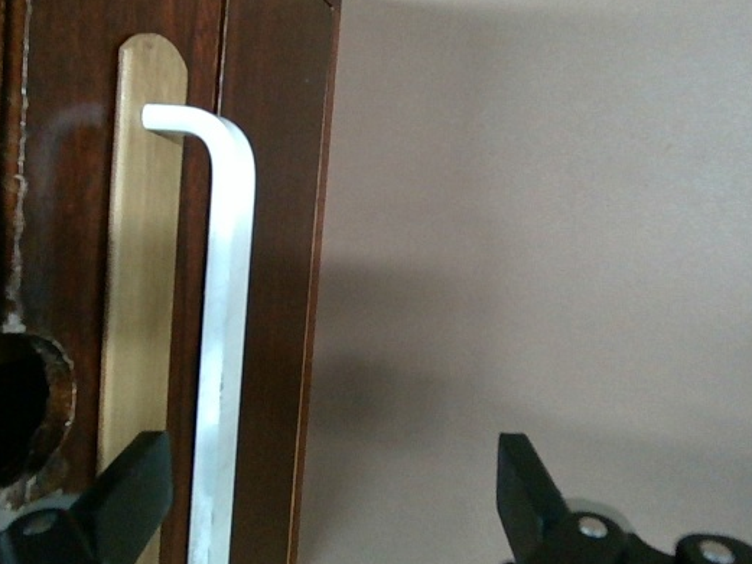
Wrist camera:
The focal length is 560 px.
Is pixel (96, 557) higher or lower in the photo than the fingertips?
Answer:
lower
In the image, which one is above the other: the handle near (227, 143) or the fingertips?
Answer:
the handle near (227, 143)
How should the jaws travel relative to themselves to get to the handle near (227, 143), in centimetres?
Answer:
left by 2.9 cm, then up by 9.3 cm, then forward by 0.0 cm
